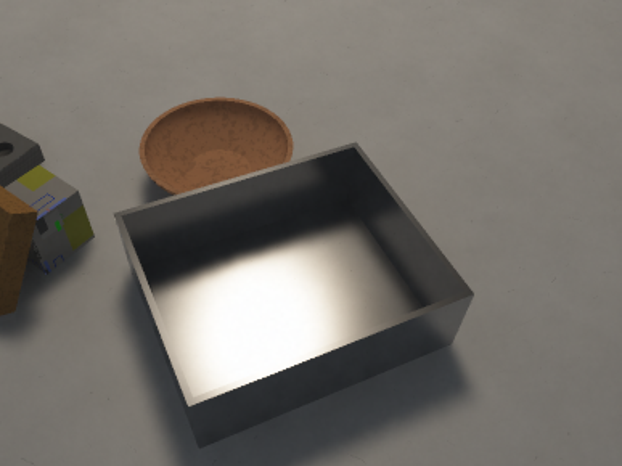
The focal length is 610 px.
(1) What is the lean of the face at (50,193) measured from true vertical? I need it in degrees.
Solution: ~90°.
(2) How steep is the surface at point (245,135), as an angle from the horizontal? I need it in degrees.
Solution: ~35°.
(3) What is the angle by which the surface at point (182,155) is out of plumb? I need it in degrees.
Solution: ~59°.
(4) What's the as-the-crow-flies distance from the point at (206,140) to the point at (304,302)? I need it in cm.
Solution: ~18 cm.
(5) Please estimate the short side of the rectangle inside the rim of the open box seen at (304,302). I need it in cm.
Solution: ~14 cm.
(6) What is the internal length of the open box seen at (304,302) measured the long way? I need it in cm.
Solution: ~17 cm.
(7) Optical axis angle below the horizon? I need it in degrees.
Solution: ~48°.
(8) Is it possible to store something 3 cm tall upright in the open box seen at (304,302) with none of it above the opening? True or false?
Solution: True.
